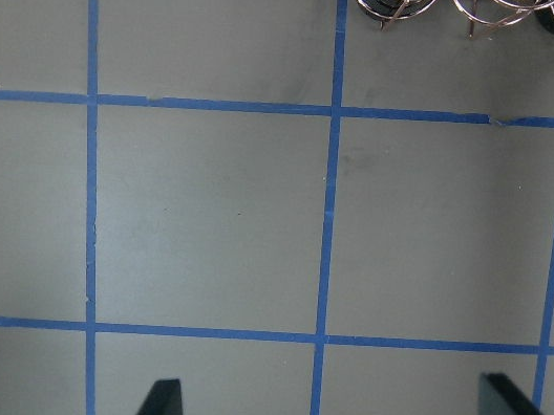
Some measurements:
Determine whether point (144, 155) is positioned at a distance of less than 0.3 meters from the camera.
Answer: No.
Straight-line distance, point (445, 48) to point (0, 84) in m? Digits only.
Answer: 0.444
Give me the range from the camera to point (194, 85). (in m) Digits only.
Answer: 0.485
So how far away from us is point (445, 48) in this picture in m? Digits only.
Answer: 0.469
